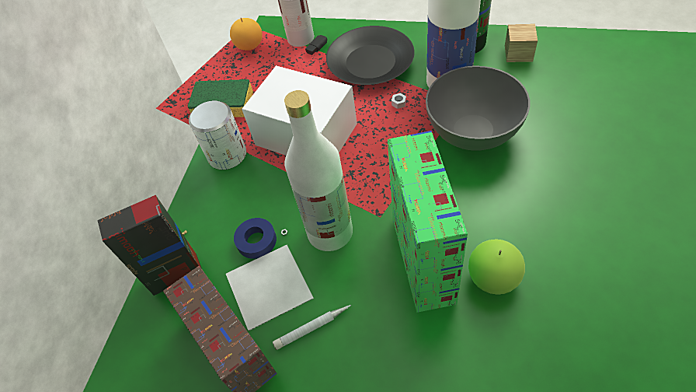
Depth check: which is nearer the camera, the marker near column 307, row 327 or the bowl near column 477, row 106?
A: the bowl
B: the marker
B
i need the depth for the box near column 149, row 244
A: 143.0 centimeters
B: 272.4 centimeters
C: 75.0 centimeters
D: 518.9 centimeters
C
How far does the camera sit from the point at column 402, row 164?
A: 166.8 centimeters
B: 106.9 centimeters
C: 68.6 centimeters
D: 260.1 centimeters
C
